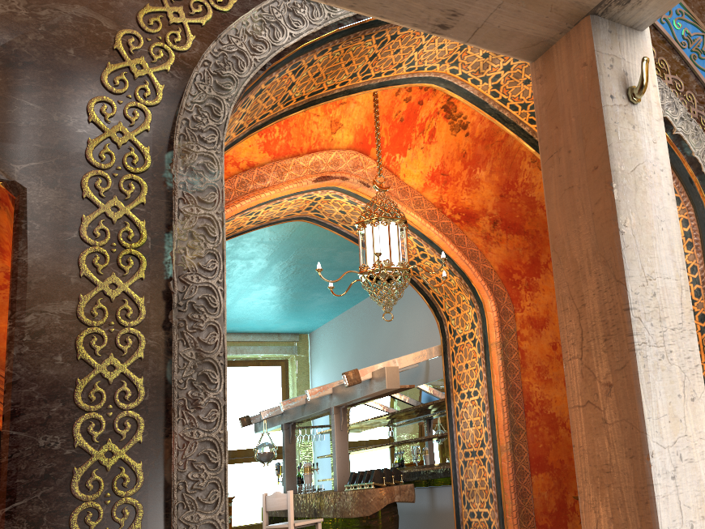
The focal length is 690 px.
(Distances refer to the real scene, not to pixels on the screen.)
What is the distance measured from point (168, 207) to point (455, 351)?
5.53 m

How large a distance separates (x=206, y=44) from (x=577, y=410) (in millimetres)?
2821

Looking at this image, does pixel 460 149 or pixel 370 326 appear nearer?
pixel 460 149

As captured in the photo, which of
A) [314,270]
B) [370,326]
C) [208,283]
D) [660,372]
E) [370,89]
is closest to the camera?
[660,372]

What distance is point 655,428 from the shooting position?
1370 mm

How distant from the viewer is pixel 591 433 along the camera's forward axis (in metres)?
1.52

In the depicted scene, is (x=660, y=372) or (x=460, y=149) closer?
(x=660, y=372)

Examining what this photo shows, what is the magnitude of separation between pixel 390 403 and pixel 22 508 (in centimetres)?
861

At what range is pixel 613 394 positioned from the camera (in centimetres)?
146

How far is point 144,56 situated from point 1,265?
3248 mm

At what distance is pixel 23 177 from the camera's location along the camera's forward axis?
3.20m

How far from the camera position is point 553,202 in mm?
1725

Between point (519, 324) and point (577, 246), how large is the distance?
251 inches

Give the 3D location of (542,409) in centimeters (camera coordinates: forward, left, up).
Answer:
(760, -218, -166)

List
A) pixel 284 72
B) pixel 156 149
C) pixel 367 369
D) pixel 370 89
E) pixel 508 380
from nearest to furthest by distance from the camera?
pixel 156 149
pixel 284 72
pixel 370 89
pixel 508 380
pixel 367 369

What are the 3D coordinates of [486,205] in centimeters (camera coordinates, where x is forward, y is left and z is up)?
(810, -156, 71)

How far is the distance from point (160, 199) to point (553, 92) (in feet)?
6.88

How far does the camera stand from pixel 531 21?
1.69 m

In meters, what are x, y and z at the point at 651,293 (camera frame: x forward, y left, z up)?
(1.48, -0.68, -0.06)

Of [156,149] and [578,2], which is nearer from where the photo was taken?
[578,2]

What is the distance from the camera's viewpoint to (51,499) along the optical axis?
2.87m

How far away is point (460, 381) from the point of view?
816 centimetres

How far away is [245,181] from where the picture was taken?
7.04 m
